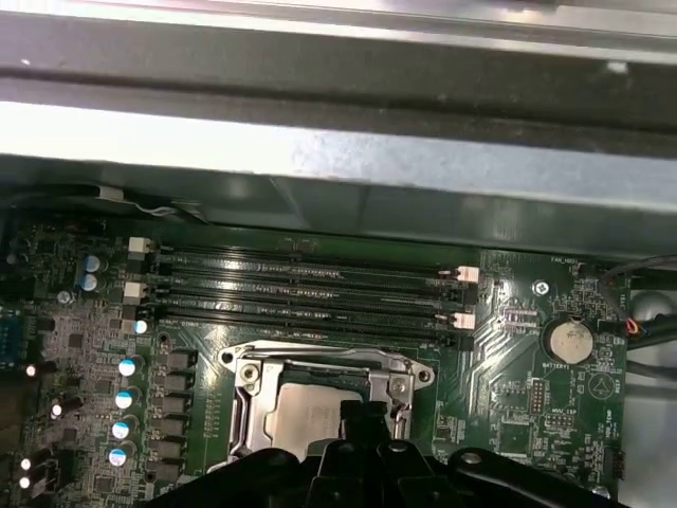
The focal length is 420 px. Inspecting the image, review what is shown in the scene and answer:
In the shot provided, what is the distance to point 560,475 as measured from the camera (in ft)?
0.632

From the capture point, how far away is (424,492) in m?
0.090

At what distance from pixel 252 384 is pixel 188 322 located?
43 mm

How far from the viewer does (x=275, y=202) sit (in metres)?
0.156

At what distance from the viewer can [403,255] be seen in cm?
20.1

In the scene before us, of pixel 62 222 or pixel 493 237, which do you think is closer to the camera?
pixel 493 237

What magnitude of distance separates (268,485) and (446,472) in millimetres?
45

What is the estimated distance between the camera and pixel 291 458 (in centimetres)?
10.9

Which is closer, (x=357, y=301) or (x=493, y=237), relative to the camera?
(x=493, y=237)

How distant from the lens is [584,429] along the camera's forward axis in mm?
197

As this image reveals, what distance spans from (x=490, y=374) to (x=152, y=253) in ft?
0.550

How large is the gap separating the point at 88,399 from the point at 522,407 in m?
0.208

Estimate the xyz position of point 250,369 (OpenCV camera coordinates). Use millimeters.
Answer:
(-40, 52, 195)

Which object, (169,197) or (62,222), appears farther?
(62,222)

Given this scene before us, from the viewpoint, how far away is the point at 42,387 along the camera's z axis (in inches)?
7.90

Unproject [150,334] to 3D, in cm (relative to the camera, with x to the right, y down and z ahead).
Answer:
(-8.9, 3.7, 20.1)

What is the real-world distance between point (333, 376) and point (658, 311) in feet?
0.554

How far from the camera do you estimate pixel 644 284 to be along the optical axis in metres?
0.214

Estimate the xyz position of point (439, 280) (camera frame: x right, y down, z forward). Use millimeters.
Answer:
(49, 10, 197)

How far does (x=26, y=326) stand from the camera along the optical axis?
0.202 metres

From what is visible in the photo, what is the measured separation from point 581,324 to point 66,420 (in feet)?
0.816
